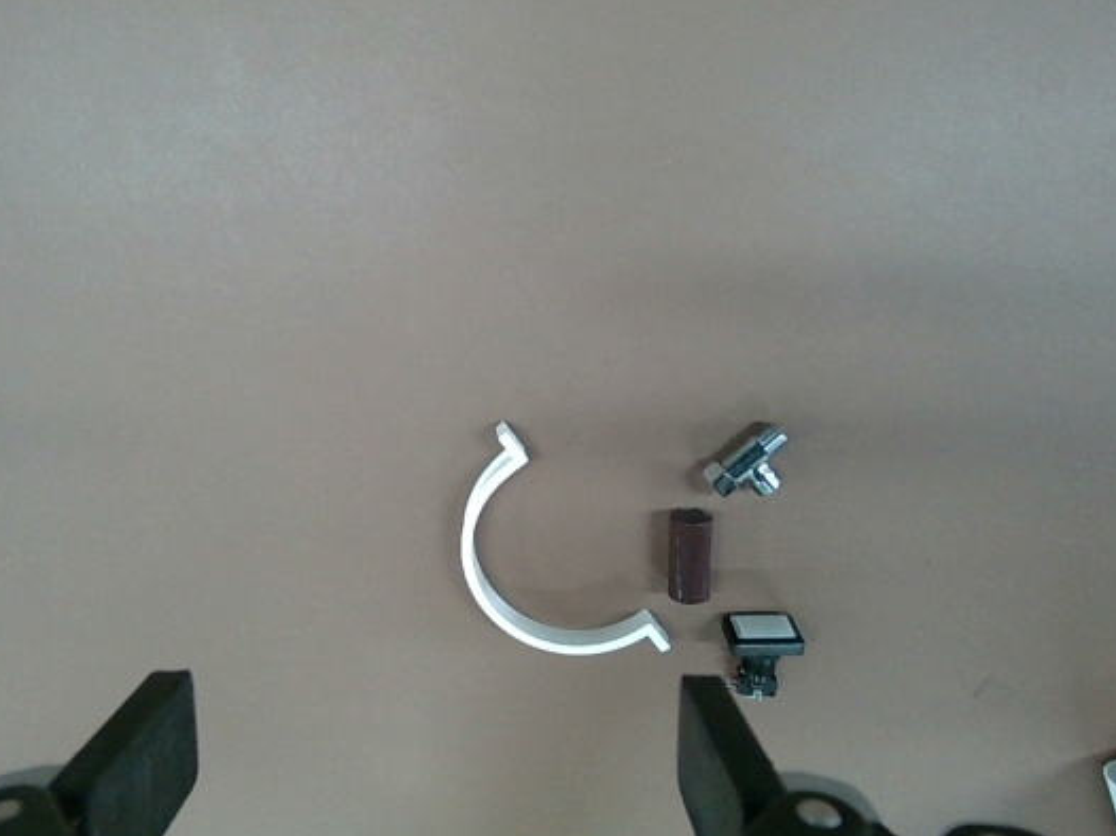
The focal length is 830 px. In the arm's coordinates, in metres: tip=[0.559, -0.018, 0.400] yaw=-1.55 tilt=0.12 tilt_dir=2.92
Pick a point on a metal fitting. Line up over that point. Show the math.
Metal fitting: pixel (743, 465)
Where the gripper would land: (490, 378)
Error right in the picture ≈ 0.169 m
Error up in the picture ≈ -0.058 m
Picture right, in the arm's axes = (cos(yaw), sin(yaw)) = (cos(-1.55), sin(-1.55)) = (0.021, -1.000)
Picture up, in the arm's axes = (-sin(yaw), cos(yaw)) = (1.000, 0.021)
Move = error right × picture right + error up × picture up = 0.169 × (0.021, -1.000) + (-0.058) × (1.000, 0.021) = (-0.054, -0.170) m
New position = tip + move = (0.559, -0.018) + (-0.054, -0.170) = (0.505, -0.188) m
Length of the move = √((-0.054)² + (-0.170)²) = 0.178 m
Lined up to begin with (within 0.02 m)? 0.178 ≥ 0.02, so no
